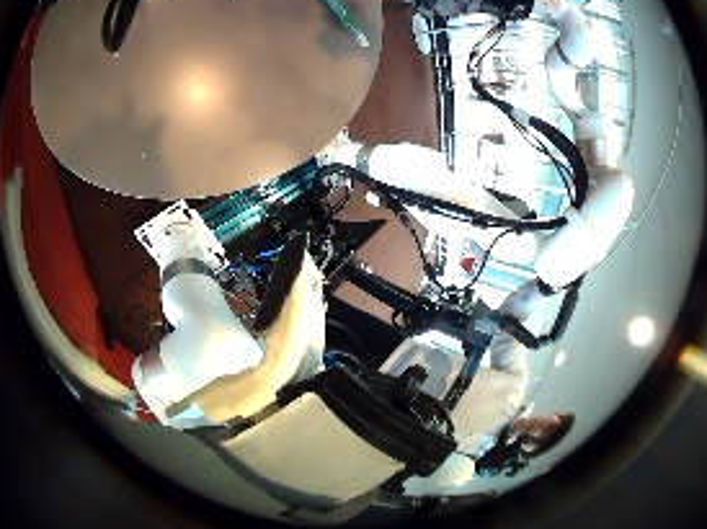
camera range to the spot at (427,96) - 1795 mm
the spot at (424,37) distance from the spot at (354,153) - 2716 mm
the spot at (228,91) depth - 188 mm
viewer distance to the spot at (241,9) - 91 mm
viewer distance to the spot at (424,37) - 1192 mm
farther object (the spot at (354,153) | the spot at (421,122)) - the spot at (421,122)
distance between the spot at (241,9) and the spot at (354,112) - 352 mm
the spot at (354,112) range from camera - 379 mm
